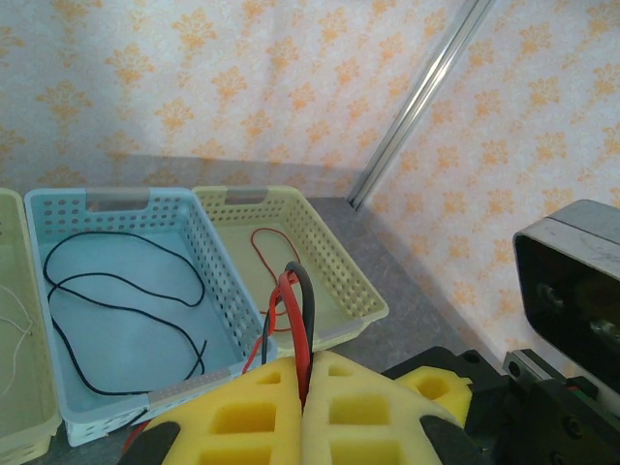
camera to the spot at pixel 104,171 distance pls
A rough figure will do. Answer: Looks like 57cm.
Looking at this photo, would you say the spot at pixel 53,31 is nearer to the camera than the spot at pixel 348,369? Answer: no
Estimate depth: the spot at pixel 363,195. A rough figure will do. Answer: Roughly 94cm.
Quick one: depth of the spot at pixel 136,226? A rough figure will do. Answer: Maybe 56cm.
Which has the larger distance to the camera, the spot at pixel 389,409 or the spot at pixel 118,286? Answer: The spot at pixel 118,286 is further.
